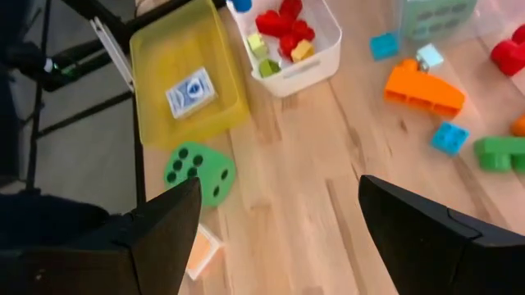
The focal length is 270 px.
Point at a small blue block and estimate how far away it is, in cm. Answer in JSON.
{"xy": [451, 136], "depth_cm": 33.4}
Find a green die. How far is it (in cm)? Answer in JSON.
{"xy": [195, 161], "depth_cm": 38.6}
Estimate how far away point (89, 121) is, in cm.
186.0
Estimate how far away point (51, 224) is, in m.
0.84
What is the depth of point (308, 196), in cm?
39.3
